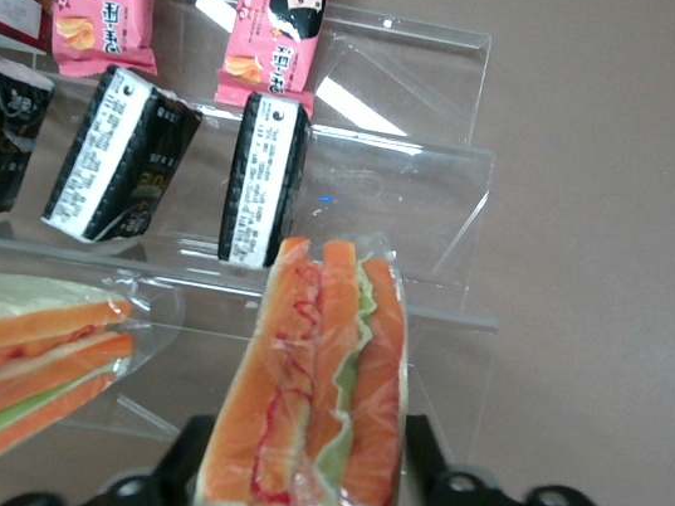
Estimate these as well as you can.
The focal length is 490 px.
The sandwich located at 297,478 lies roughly 4.1 cm from the fingertips.
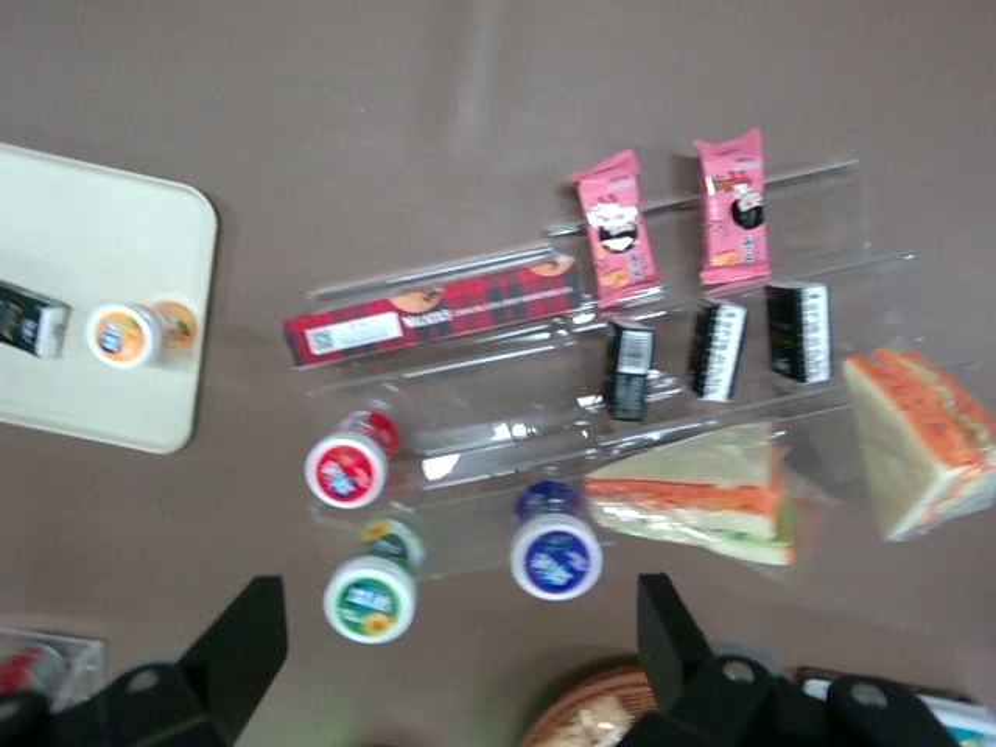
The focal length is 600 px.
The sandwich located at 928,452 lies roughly 33.7 cm from the fingertips.
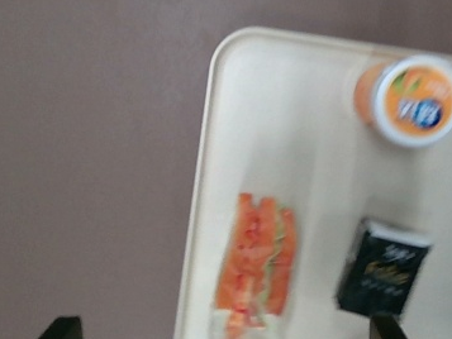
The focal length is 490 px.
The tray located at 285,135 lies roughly 24.0 cm from the fingertips.
